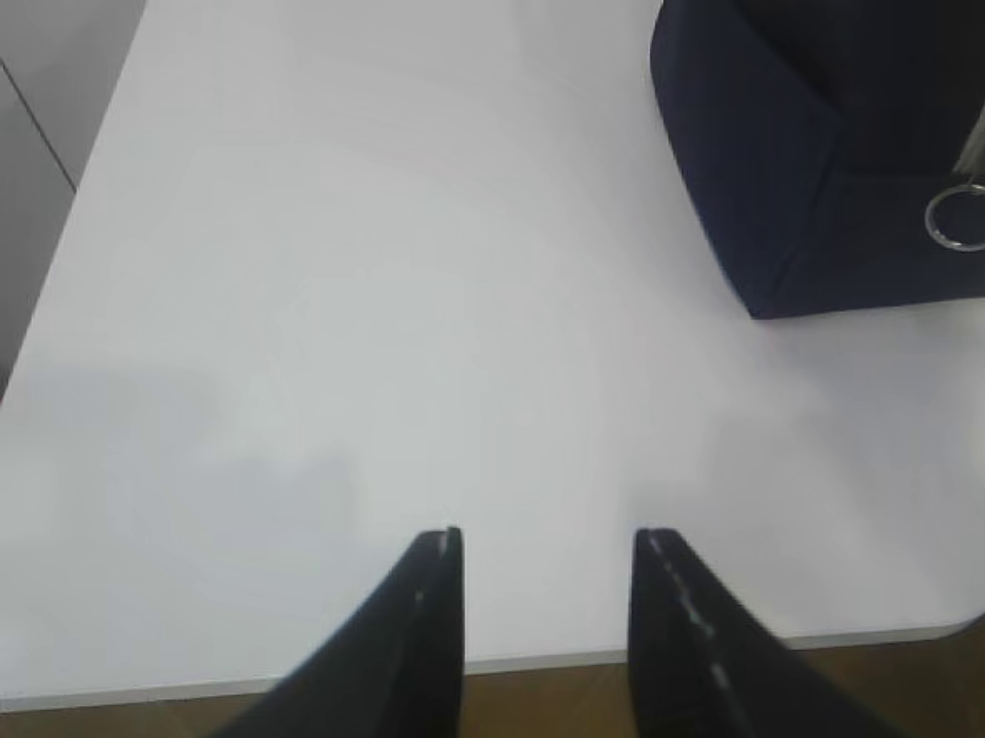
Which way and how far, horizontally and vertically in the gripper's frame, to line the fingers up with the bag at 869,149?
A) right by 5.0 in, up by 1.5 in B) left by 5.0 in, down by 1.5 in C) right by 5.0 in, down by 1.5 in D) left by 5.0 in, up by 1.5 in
A
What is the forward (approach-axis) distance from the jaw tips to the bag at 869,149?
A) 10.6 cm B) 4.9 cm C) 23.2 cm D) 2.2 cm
C
